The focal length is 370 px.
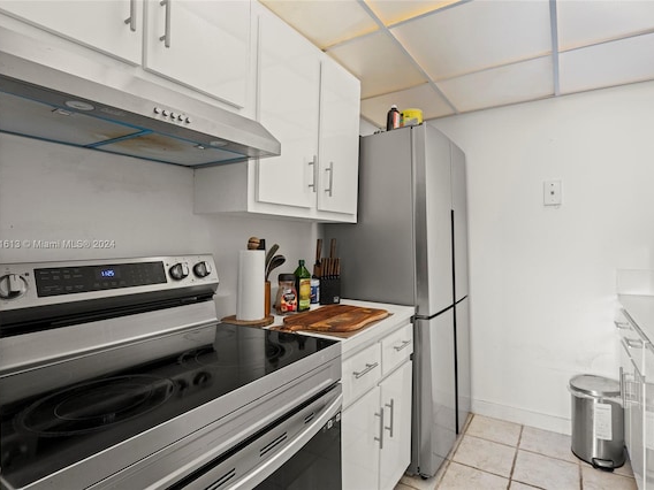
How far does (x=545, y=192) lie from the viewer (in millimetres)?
2455

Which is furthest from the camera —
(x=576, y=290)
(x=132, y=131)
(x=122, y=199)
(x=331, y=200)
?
(x=576, y=290)

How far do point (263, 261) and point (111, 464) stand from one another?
0.96 meters

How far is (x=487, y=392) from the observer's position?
265 centimetres

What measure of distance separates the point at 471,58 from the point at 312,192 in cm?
115

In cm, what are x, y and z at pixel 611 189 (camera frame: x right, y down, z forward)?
(180, -35, 227)

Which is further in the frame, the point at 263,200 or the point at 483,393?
the point at 483,393

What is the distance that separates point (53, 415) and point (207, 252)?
0.91 metres

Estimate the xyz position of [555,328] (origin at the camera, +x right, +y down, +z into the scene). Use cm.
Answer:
(154, 56, 243)

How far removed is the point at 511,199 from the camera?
2.58m

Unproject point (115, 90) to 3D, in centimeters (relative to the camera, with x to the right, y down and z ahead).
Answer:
(-48, -35, 84)

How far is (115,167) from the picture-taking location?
4.24ft

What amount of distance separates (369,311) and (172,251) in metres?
0.92

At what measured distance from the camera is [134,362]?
1.05 meters

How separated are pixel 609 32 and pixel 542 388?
2131 millimetres

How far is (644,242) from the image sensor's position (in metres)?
2.18

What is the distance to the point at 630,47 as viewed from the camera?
1.79 meters

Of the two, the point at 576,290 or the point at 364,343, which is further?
the point at 576,290

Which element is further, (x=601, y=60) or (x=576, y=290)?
(x=576, y=290)

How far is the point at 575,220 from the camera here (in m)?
2.37

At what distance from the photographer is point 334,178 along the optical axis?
188 centimetres

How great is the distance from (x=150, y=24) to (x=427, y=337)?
1.75 metres

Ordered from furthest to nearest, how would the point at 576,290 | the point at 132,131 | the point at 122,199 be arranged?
the point at 576,290 → the point at 122,199 → the point at 132,131
